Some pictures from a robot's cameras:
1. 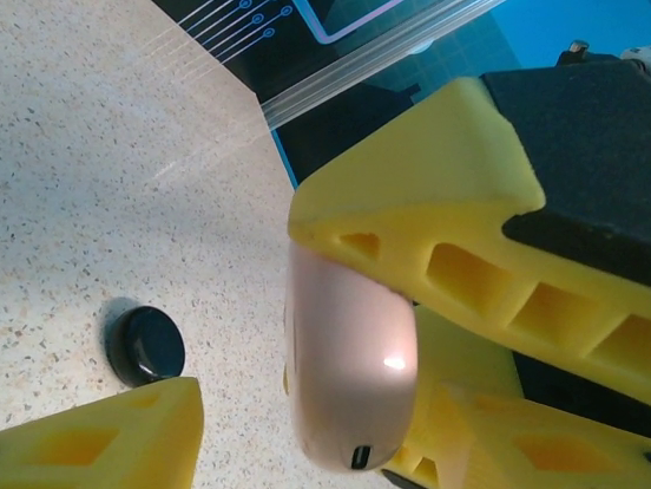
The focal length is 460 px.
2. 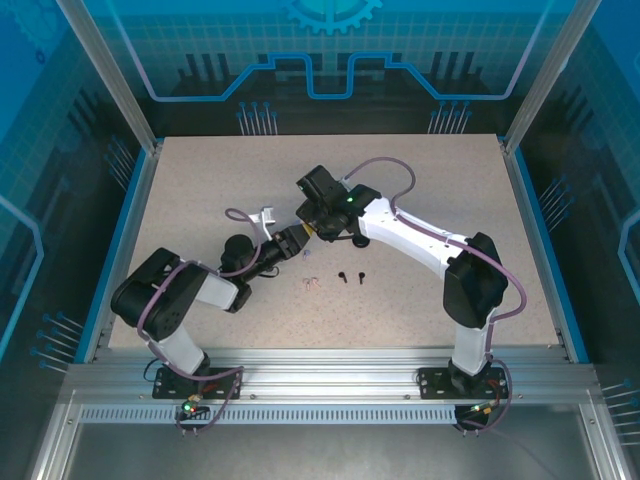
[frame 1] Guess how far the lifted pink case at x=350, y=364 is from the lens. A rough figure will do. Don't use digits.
Seven centimetres
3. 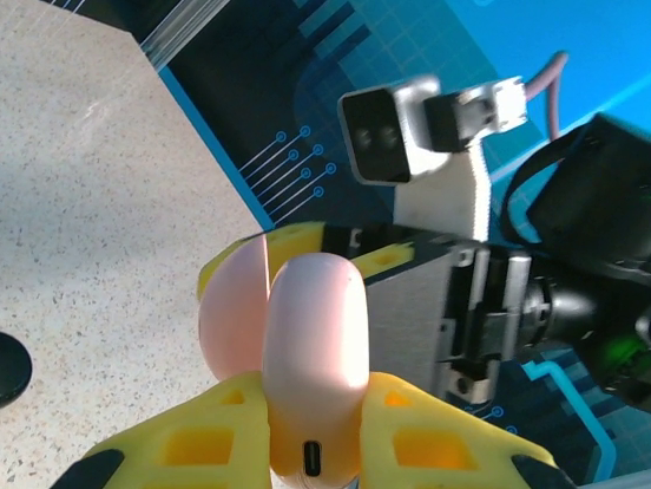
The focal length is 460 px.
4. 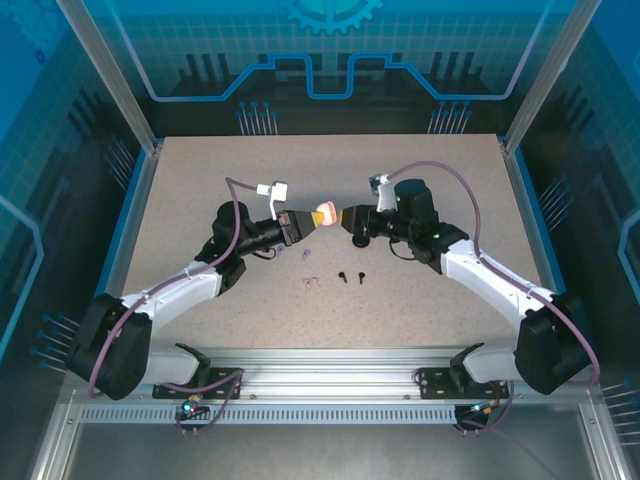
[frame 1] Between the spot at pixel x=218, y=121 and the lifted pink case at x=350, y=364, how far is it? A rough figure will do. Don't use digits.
Fifty-four centimetres
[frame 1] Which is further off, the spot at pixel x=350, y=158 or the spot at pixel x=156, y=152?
The spot at pixel x=156, y=152
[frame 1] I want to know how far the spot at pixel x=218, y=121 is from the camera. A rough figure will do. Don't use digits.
Fifty-six centimetres
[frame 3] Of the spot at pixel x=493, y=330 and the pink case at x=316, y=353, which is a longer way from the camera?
The spot at pixel x=493, y=330
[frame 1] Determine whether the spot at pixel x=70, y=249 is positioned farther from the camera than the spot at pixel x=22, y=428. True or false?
True
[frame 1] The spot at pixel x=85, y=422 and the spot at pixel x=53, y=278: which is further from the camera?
The spot at pixel x=53, y=278
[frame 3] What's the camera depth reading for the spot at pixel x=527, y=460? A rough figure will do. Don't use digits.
Six centimetres
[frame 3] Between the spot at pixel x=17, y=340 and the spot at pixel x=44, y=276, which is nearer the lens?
The spot at pixel x=17, y=340
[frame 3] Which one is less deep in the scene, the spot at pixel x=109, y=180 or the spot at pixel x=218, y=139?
The spot at pixel x=109, y=180
